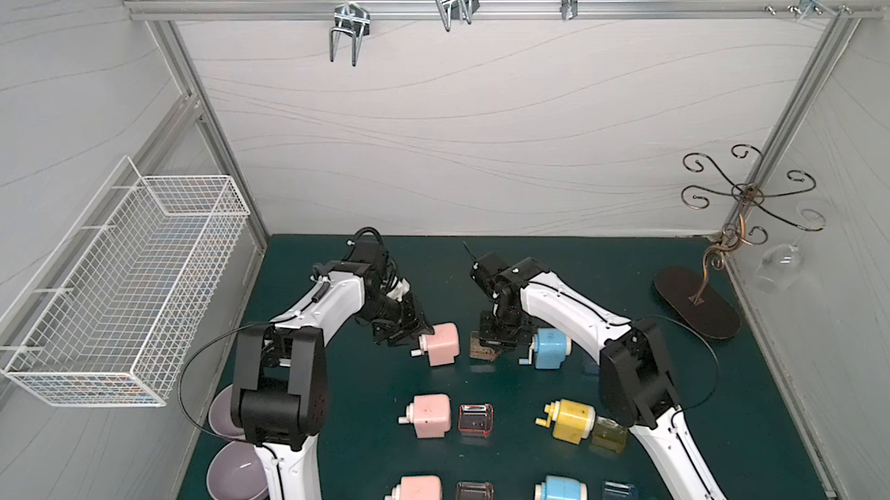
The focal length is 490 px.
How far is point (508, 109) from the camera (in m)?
1.003
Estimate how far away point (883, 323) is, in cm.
79.7
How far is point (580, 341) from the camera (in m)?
0.686
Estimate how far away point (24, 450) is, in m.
0.602
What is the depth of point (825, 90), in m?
0.932
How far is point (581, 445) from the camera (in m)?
0.889
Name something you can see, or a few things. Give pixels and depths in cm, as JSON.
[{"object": "aluminium top rail", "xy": [845, 4], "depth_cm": 80.6}, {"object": "black metal hook stand", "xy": [707, 308], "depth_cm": 107.7}, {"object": "clear glass cup", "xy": [777, 266], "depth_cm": 89.5}, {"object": "metal hook", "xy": [811, 0], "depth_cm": 78.0}, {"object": "metal hook", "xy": [454, 0], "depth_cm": 78.4}, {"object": "white wire basket", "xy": [114, 305], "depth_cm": 70.6}]
